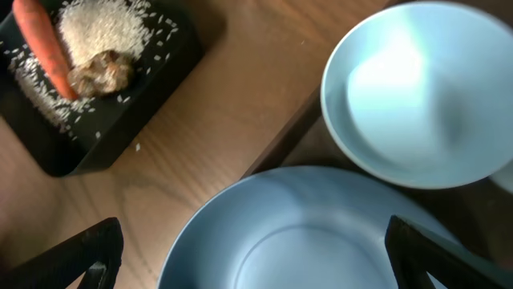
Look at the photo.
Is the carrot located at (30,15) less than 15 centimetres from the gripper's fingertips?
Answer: no
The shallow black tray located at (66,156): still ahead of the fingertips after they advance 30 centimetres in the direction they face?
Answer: no
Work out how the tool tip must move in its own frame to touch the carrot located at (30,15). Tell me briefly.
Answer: It's 24.1 centimetres left, 8.1 centimetres up and 23.5 centimetres forward.
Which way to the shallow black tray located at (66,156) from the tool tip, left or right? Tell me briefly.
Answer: Left, I think.
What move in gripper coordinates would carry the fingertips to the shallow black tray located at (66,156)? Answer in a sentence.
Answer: The gripper should go 18.8 centimetres left, 4.8 centimetres down and 15.5 centimetres forward.
